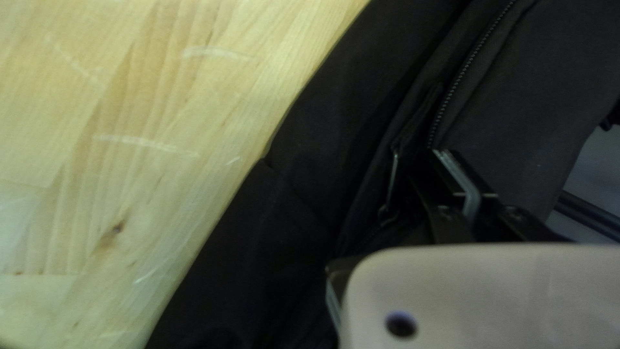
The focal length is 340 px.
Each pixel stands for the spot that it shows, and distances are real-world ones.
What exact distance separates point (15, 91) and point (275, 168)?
0.112m

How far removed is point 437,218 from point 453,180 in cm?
2.2

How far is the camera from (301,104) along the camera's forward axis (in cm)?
18.6

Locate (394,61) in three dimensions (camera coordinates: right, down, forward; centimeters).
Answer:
(4.8, -5.8, 18.1)

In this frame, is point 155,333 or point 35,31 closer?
point 35,31

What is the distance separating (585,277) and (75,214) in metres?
0.168

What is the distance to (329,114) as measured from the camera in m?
0.182

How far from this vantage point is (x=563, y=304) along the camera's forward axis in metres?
0.067

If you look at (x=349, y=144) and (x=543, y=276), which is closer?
(x=543, y=276)

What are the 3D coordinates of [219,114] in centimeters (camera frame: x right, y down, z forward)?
(-4.1, -2.7, 16.1)

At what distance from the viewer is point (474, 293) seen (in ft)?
0.227

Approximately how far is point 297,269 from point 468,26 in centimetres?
15.9

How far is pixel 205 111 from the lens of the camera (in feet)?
0.511

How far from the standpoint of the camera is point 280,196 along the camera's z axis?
187 millimetres

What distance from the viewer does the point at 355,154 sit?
0.184 metres

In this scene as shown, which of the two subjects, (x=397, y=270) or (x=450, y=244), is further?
(x=450, y=244)

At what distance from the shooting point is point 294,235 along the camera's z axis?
0.190 metres

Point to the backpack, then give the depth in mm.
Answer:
(336, 129), 182 mm
